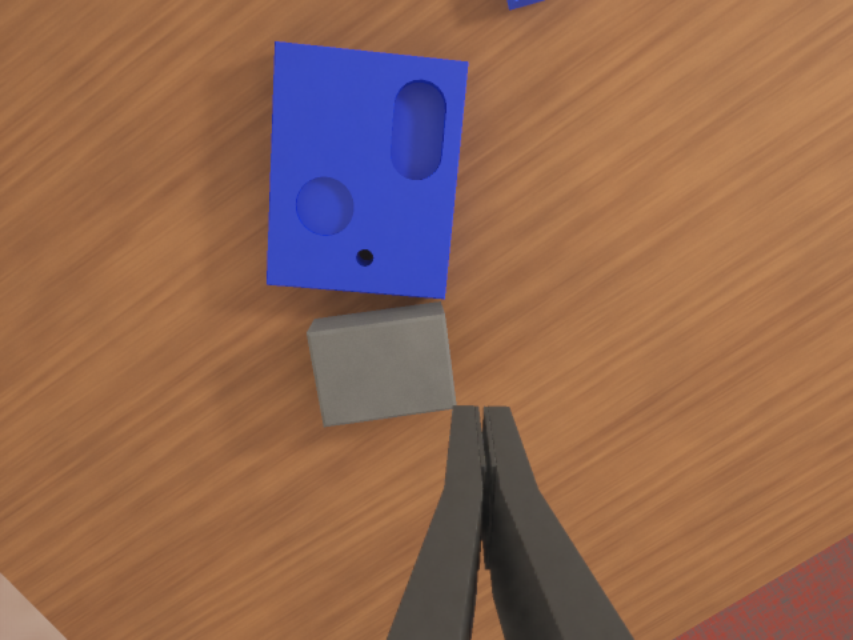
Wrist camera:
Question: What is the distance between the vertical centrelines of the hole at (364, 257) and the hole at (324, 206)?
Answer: 3 centimetres.

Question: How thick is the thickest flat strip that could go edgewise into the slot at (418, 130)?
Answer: 2 centimetres.

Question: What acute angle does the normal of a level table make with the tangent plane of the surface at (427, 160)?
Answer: 90°.

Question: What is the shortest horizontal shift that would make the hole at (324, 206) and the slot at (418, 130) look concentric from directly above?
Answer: 5 centimetres.

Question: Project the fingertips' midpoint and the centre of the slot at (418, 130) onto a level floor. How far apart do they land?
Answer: 8 centimetres.

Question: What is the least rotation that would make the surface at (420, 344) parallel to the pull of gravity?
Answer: 90°.

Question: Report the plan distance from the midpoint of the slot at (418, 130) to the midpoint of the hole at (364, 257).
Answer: 6 centimetres.

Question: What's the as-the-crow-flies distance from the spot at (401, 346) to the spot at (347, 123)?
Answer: 10 centimetres.

